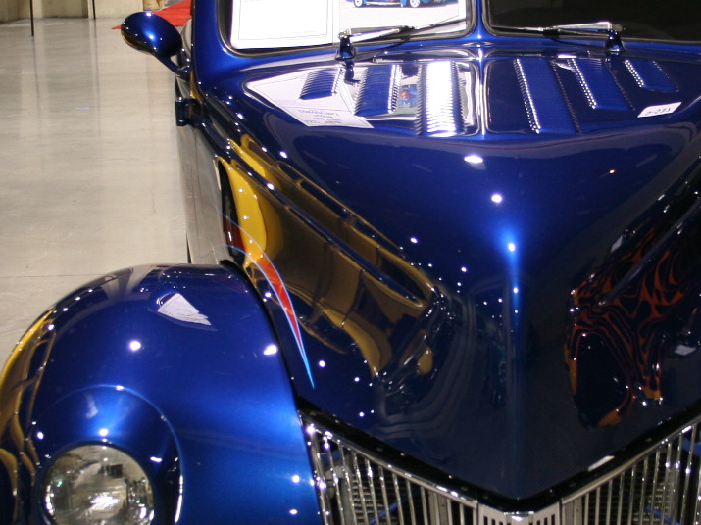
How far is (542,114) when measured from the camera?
8.57 ft

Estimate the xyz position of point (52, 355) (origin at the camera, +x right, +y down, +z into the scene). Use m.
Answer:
(-0.50, 0.16, 2.38)

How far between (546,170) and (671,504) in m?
0.59

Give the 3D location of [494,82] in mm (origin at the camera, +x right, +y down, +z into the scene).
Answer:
(293, -365, 2833)

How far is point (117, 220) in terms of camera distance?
269 inches

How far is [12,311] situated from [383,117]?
3.09 m

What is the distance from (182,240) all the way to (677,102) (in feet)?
12.7

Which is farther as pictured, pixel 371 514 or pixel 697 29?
pixel 697 29

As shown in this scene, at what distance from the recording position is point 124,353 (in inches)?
91.5

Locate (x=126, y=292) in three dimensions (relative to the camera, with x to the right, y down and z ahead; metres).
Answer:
(-0.40, 0.05, 2.55)

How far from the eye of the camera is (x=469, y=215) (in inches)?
87.5

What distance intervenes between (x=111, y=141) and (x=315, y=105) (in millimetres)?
6550

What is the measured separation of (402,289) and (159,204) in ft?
16.6

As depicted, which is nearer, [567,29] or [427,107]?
[427,107]

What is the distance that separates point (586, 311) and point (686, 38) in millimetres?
1381

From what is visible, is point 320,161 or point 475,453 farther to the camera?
point 320,161

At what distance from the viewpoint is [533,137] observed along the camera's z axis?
2.46 metres

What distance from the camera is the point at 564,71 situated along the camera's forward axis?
2949 millimetres

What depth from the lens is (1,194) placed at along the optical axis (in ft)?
24.9

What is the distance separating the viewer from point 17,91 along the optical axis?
11673mm

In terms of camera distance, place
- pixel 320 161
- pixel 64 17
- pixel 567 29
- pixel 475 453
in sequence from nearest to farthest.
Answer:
pixel 475 453, pixel 320 161, pixel 567 29, pixel 64 17

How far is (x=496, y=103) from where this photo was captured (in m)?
2.68

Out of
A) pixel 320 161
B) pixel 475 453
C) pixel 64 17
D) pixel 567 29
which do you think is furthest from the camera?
pixel 64 17
